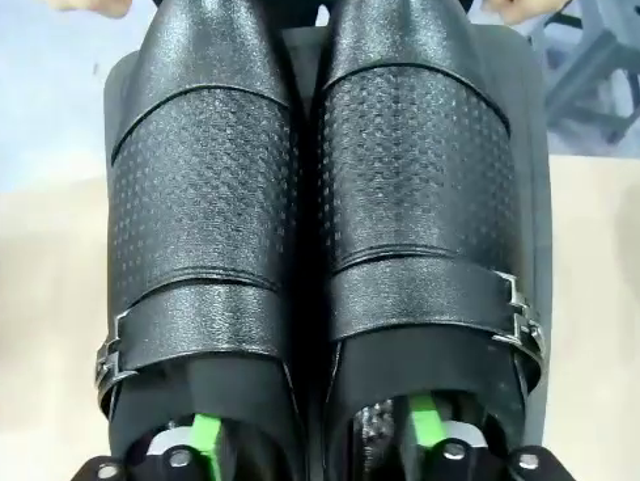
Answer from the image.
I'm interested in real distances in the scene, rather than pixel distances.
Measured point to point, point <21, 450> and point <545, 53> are 144 cm apart.
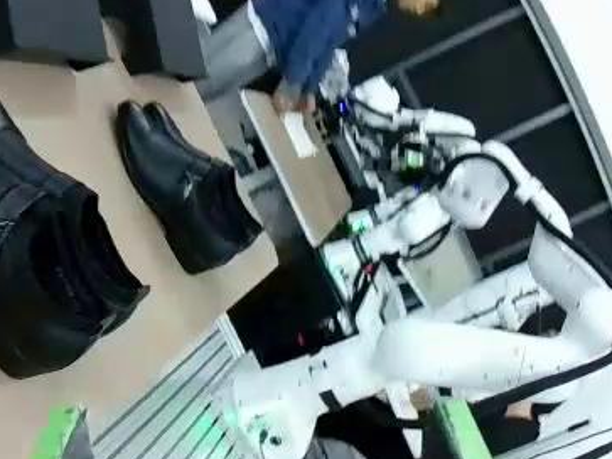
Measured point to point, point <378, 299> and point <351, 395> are 168 cm apart.
